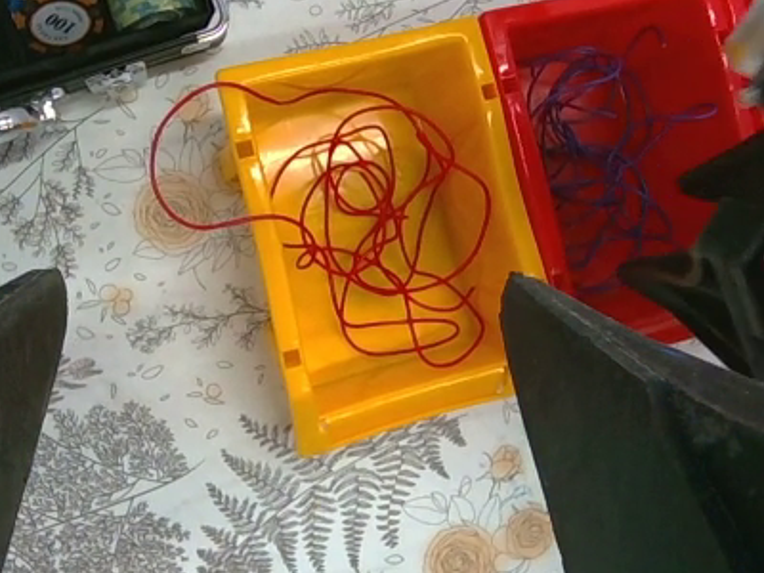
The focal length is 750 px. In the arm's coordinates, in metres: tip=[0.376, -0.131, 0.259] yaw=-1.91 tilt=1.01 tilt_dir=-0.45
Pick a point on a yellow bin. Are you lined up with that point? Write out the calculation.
Yellow bin: pixel (350, 396)
Where the gripper would land if lowered straight down: (208, 292)
Gap right in the image ≈ 0.066 m
Gap up in the image ≈ -0.049 m
Image right, in the arm's axes = (cos(yaw), sin(yaw)) = (cos(-1.91), sin(-1.91)) = (-0.333, -0.943)
Image up, in the arm's axes = (-sin(yaw), cos(yaw)) = (0.943, -0.333)
Move = gap right * image right + gap up * image up = 0.066 * (-0.333, -0.943) + (-0.049) * (0.943, -0.333) = (-0.068, -0.046) m
New position = tip + move = (0.376, -0.131) + (-0.068, -0.046) = (0.308, -0.177) m
Length of the move = sqrt((-0.068)^2 + (-0.046)^2) = 0.082 m
Lined up (within 0.02 m)? 0.082 >= 0.02, so no
